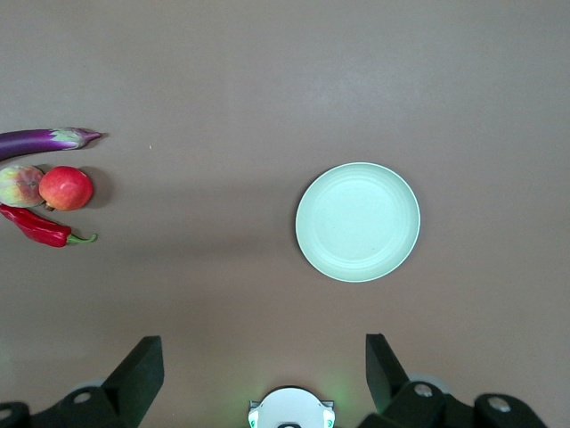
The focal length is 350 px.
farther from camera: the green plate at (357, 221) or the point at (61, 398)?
The point at (61, 398).
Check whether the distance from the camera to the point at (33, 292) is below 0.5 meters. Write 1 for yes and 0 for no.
0
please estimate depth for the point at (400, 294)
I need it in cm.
68.2 centimeters.
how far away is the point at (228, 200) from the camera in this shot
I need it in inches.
25.4 inches.
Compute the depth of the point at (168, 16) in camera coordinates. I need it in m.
0.573 meters.
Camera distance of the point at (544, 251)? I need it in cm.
65.1 centimeters.
